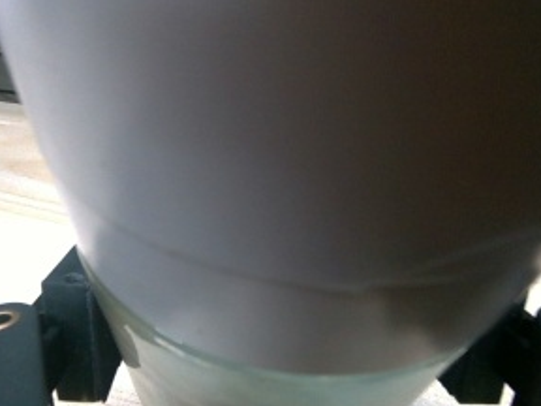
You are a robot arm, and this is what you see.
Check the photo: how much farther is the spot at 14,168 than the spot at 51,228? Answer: Roughly 0.9 inches.
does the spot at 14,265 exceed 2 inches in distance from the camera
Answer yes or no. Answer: Yes.
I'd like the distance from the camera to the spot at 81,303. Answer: Roughly 2.7 inches.
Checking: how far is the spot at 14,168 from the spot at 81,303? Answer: Roughly 5.1 inches.
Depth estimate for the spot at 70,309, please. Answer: Roughly 2.7 inches.
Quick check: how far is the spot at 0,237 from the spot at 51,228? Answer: Roughly 0.8 inches.
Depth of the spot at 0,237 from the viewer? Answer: Roughly 5.5 inches.
